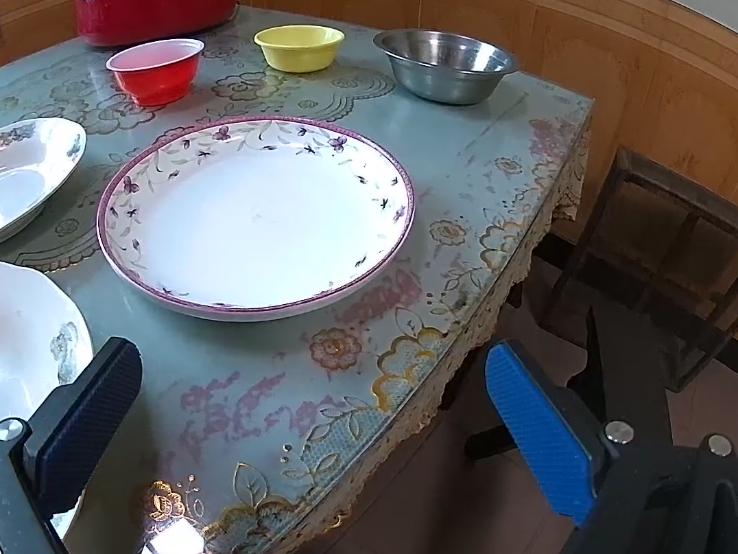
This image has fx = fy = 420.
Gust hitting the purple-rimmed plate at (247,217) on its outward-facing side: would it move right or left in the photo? right
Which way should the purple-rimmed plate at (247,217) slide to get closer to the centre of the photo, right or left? right
